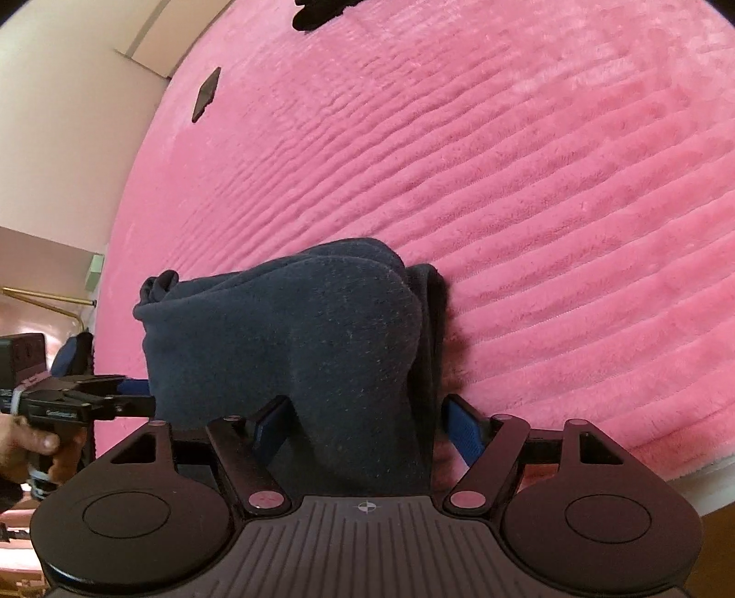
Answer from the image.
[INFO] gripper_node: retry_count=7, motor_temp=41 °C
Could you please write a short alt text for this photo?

A gripper reaches toward a dark folded cloth on a pink ribbed surface.

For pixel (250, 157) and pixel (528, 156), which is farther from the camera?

pixel (250, 157)

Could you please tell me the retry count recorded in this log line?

The retry count recorded is 7.

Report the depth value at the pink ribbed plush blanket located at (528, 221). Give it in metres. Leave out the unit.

0.148

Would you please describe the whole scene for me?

A black gripper is at the bottom of the view, with a bunched piece of dark fabric between its fingers. The fabric rests on a soft pink ribbed cover that fills much of the picture. At the left, a hand holds a black device, and pale surfaces can be seen in the upper left.

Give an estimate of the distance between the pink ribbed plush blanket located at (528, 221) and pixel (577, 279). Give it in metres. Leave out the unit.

0.038

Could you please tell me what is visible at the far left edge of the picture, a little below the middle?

A hand holding a black device

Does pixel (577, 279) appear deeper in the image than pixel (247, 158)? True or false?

False.

